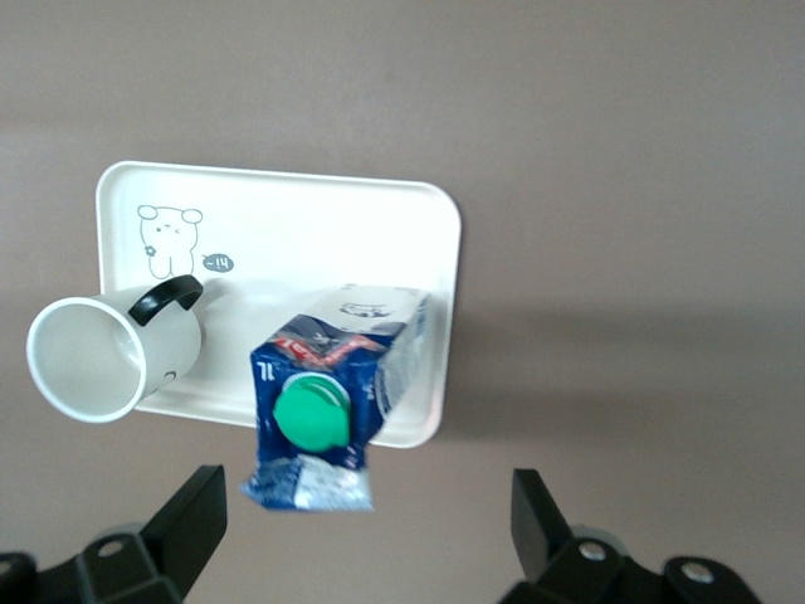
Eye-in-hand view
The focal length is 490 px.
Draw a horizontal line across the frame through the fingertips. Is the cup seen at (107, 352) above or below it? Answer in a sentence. The cup seen at (107, 352) appears above the fingertips in the frame.
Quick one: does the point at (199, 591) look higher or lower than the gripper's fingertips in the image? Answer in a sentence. In the image, the point at (199, 591) appears lower than the gripper's fingertips.
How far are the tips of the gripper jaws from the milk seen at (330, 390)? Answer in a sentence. From the fingertips, the distance to the milk seen at (330, 390) comes to 6.3 cm.
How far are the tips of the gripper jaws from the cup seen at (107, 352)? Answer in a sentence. From the fingertips, the distance to the cup seen at (107, 352) comes to 34.7 cm.
